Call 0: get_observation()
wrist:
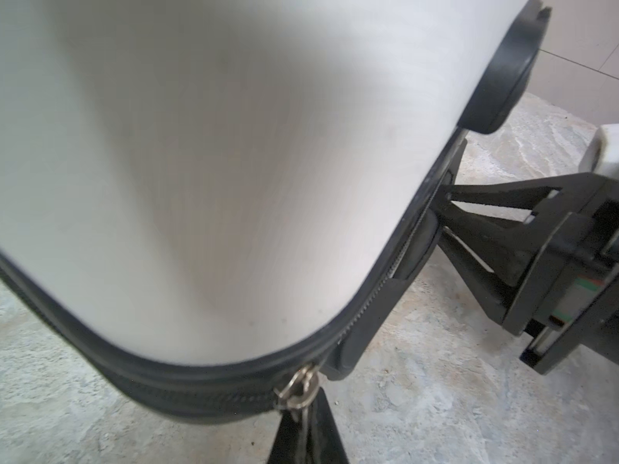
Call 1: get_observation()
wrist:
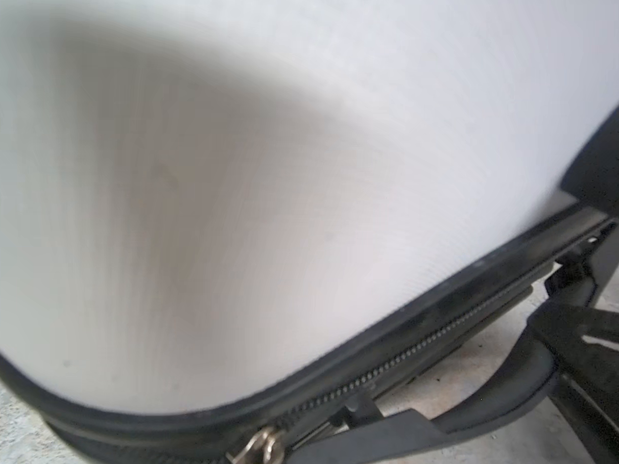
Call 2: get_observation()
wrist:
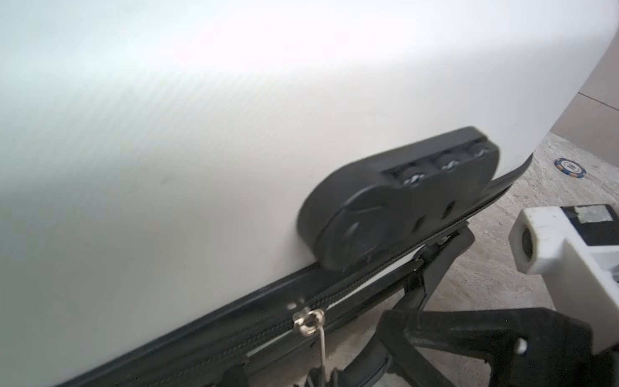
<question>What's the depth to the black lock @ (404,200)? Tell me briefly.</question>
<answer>Maybe 82 mm.</answer>
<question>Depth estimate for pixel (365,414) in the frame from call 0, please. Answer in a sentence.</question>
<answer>The camera is 153 mm from pixel (365,414) in the frame from call 0.</answer>
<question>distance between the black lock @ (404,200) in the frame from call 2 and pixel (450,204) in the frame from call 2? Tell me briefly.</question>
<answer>approx 31 mm</answer>
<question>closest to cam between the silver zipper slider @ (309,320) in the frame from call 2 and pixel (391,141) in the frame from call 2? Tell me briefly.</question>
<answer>Pixel (391,141) in the frame from call 2, it seems.</answer>
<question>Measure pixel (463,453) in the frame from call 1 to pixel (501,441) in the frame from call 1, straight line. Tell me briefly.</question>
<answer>Straight line: 22 mm.</answer>
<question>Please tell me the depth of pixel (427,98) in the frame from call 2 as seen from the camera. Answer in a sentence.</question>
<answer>I'd say 82 mm.</answer>
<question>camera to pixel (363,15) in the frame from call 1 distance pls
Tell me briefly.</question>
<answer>Somewhere near 46 mm.</answer>
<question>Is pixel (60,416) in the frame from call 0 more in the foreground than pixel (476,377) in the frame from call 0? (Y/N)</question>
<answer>Y</answer>
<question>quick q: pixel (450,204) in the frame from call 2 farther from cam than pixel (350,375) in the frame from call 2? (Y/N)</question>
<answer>N</answer>
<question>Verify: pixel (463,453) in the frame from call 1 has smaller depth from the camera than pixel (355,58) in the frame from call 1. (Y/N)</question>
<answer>N</answer>
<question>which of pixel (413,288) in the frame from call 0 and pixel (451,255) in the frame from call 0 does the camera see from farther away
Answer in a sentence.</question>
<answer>Pixel (413,288) in the frame from call 0 is the farther one.</answer>
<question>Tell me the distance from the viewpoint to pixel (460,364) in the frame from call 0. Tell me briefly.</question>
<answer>About 177 mm.</answer>
